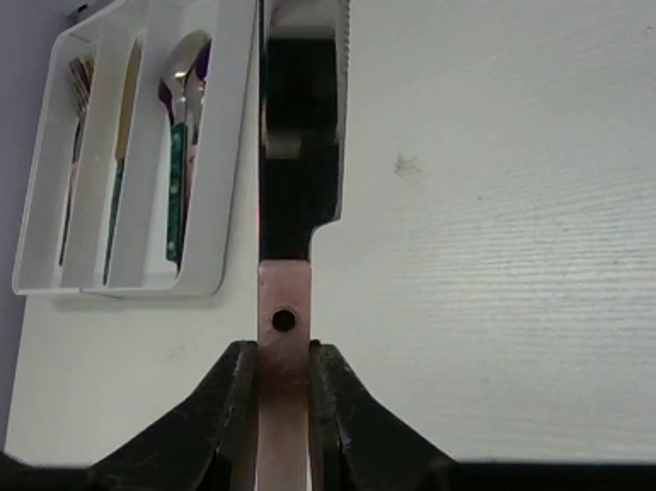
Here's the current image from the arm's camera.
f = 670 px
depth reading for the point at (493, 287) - 0.346 m
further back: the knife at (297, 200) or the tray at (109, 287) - The tray
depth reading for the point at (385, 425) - 0.094 m
